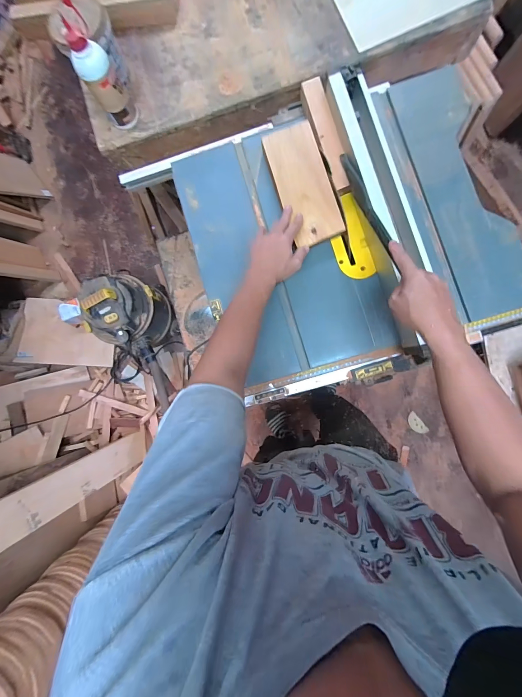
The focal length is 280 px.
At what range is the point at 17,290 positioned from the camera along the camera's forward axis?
1793 mm

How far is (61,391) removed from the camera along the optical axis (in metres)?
1.590

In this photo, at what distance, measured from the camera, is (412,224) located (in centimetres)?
56.7

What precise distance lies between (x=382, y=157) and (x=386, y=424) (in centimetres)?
127.3

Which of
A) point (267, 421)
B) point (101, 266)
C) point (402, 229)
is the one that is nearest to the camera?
point (402, 229)

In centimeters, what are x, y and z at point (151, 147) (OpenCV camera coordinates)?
(-28.6, -52.4, 73.9)

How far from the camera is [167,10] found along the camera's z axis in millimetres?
713

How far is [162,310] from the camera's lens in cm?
138.3

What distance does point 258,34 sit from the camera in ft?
2.335

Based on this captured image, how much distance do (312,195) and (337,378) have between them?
0.394 metres

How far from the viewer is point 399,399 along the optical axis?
1476 mm

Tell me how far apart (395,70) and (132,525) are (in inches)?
43.11

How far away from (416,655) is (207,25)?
1180mm

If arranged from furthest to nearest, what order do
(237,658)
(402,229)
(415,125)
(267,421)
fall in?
1. (267,421)
2. (415,125)
3. (402,229)
4. (237,658)

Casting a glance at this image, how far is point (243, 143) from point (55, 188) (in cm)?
173.3

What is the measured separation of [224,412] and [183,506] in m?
0.103

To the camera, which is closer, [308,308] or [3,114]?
[308,308]

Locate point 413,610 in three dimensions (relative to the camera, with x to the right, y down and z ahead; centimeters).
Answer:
(10.5, 18.0, 19.5)

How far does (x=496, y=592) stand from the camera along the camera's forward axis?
0.206 meters

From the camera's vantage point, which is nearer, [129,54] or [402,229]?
[402,229]

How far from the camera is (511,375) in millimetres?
1005

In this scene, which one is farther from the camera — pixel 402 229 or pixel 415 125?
pixel 415 125

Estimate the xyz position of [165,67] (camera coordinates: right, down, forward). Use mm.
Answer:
(-242, -715, 721)
